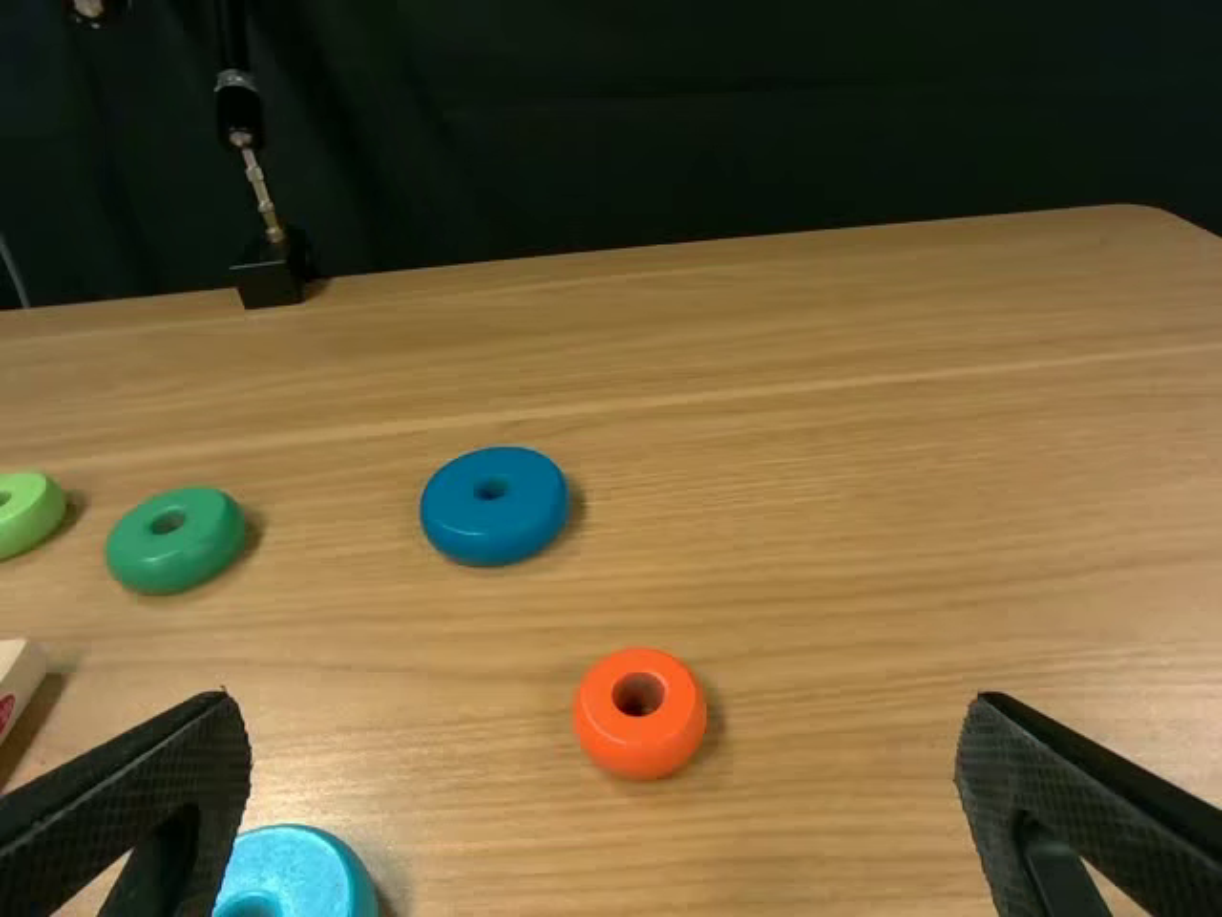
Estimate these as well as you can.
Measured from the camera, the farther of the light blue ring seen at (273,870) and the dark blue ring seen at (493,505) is the dark blue ring.
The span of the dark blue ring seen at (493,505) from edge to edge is 6.5 centimeters.
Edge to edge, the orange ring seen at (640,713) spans 4.2 centimeters.
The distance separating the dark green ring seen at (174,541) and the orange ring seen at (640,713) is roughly 22.0 centimeters.
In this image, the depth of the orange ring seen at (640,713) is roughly 25.0 centimeters.
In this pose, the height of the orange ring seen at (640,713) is 2.1 centimeters.
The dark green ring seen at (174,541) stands 2.0 centimeters high.
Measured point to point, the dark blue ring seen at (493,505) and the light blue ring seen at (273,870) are 16.1 centimeters apart.
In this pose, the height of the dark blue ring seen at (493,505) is 2.0 centimeters.
